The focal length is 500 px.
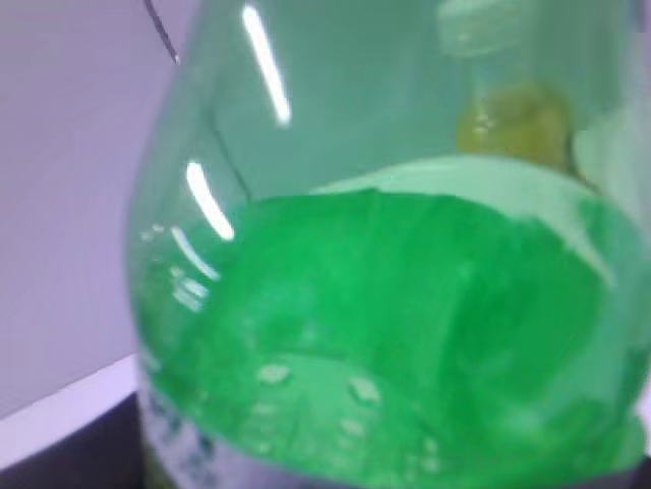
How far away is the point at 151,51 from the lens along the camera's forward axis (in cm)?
34.1

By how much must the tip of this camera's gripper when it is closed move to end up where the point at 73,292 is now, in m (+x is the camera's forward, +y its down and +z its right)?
(0.288, 0.018, -0.209)

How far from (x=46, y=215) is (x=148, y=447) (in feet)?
1.171

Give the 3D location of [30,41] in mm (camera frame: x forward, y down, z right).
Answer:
(319, -120, -189)

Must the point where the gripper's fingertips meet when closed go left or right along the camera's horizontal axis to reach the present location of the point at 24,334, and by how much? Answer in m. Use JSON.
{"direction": "left", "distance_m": 0.248}

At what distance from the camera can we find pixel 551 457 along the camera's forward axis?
0.068 metres

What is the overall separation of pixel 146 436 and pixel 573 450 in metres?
0.061

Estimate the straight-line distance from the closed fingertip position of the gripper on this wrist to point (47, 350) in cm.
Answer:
38.5

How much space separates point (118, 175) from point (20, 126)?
0.068 meters

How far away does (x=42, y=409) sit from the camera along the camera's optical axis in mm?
370

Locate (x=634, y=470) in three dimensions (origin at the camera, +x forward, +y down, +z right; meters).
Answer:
(0.064, 0.031, 0.039)

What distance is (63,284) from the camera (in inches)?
15.86

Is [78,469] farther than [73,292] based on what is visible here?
No

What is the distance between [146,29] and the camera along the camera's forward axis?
1.097 feet

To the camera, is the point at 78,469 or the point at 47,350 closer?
the point at 78,469

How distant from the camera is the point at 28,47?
12.63 inches

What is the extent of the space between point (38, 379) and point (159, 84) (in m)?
0.265

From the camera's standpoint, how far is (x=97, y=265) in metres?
0.404

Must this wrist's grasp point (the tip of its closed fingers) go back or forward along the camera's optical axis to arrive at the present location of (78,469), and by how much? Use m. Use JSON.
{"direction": "back", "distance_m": 0.056}

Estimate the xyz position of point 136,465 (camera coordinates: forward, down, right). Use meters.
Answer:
(0.066, 0.031, -0.025)

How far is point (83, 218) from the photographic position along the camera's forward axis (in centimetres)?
38.3

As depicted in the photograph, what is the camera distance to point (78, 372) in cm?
42.4

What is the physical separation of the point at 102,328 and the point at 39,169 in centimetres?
14.4

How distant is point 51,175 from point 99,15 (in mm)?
118
